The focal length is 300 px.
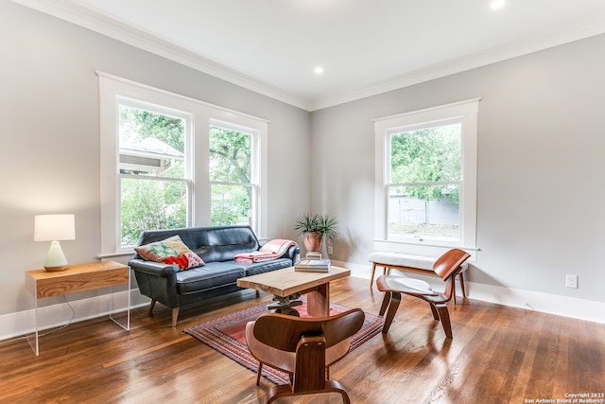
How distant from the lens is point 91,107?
9.93ft

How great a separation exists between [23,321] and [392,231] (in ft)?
14.2

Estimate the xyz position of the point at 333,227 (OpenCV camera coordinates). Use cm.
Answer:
(53, 44, 518)

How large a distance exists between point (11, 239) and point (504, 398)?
3904 millimetres

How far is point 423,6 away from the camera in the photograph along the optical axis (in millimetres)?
2795

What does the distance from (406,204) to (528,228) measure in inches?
58.2

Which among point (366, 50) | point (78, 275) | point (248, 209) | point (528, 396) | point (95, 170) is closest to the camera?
point (528, 396)

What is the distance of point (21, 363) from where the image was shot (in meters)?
2.15

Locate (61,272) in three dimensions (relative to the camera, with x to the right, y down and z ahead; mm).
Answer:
(-2070, 602, 2588)

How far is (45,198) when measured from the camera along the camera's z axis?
2.78m

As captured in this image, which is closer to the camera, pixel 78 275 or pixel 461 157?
pixel 78 275

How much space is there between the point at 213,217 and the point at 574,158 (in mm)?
4250

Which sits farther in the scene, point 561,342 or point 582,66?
point 582,66

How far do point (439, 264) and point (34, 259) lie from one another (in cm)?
382

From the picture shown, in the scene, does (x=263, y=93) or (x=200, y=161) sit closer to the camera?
(x=200, y=161)

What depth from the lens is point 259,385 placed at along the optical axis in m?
1.92

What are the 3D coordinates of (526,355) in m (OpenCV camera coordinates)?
(1.72, 1.18, 2.31)

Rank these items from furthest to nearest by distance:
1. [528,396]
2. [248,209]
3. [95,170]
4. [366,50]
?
[248,209], [366,50], [95,170], [528,396]

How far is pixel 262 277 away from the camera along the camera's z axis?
2615 millimetres

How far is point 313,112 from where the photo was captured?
550 cm

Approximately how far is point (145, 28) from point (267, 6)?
4.63 feet

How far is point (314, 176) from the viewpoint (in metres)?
5.48

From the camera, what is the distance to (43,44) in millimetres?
2754
